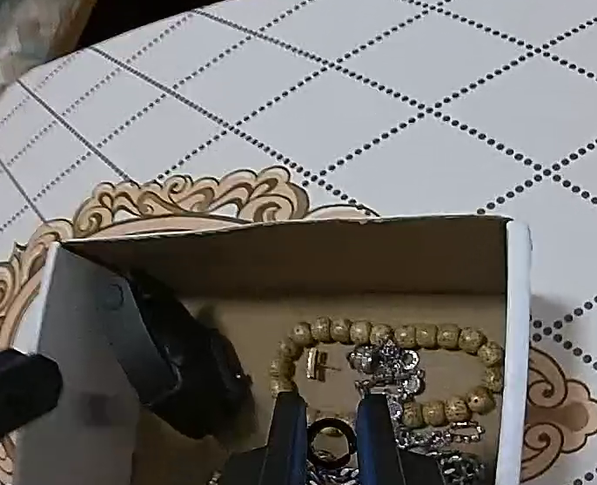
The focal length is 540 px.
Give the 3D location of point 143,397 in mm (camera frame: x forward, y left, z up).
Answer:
(193, 60, -58)

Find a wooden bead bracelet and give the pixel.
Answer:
(396, 340)

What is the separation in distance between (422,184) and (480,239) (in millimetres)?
82

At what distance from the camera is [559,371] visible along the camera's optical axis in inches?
7.07

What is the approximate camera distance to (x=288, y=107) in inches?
10.81

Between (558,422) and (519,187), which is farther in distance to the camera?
(519,187)

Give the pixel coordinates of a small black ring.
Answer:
(332, 440)

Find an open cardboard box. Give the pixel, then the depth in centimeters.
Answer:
(518, 344), 12.5 centimeters

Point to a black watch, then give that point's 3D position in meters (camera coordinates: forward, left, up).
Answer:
(187, 370), at (0.198, 0.043, -0.048)

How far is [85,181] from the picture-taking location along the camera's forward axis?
1.055 ft

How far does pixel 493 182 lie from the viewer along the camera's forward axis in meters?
0.22

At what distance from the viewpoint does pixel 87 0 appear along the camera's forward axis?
22.40 inches

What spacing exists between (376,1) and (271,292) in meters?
0.17

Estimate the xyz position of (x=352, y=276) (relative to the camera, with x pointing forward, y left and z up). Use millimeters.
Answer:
(198, -20, -13)

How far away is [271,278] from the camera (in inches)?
8.35

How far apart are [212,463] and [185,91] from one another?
0.21 metres

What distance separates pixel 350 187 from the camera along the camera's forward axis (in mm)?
243

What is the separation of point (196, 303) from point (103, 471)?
9.1 centimetres

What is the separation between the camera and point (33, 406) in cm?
14.7

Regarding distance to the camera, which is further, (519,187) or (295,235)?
(519,187)

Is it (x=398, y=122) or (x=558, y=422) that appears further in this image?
(x=398, y=122)
